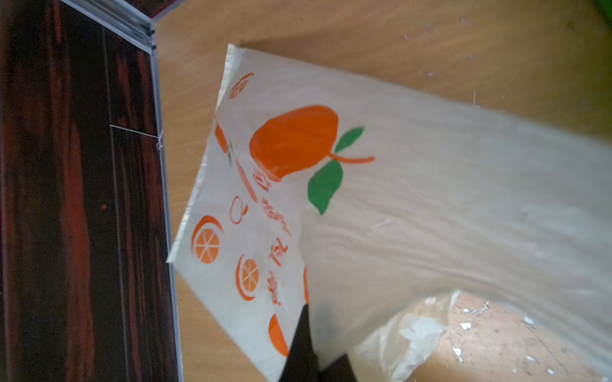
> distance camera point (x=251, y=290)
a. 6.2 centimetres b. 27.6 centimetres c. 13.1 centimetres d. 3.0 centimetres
b. 27.6 centimetres
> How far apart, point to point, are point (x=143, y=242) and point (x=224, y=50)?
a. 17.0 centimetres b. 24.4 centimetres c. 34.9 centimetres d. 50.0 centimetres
c. 34.9 centimetres
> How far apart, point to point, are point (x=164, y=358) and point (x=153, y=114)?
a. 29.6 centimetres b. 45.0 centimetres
b. 45.0 centimetres
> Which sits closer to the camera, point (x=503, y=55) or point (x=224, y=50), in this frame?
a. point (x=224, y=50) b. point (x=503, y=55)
b. point (x=503, y=55)
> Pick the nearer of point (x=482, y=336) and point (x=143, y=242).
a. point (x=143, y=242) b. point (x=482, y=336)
b. point (x=482, y=336)
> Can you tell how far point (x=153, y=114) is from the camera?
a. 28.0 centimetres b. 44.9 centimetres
b. 44.9 centimetres
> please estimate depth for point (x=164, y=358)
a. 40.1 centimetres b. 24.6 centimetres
a. 40.1 centimetres
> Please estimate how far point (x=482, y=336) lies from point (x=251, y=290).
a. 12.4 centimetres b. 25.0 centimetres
b. 25.0 centimetres
